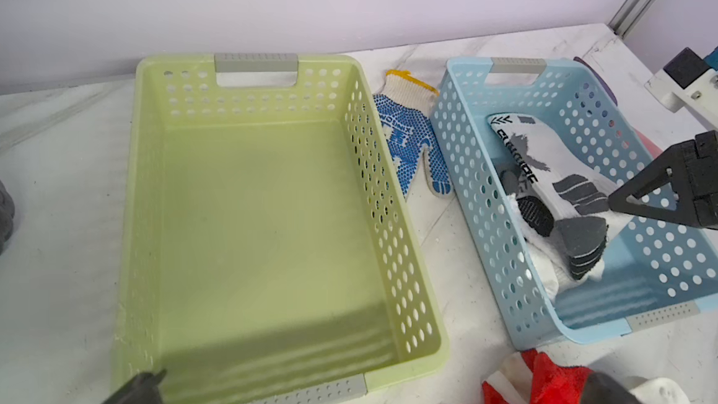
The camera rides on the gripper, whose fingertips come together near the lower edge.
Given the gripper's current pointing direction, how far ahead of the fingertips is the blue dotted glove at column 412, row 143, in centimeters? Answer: 38.9 cm.
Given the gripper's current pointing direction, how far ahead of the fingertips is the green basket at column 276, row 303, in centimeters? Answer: 20.6 cm.
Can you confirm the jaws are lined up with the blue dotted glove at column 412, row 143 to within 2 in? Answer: No.
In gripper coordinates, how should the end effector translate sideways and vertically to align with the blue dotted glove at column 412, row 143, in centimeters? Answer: 4.3 cm to the right, 12.0 cm down.
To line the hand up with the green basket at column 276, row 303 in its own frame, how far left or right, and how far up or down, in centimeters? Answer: 8.6 cm to the left, 17.7 cm down.
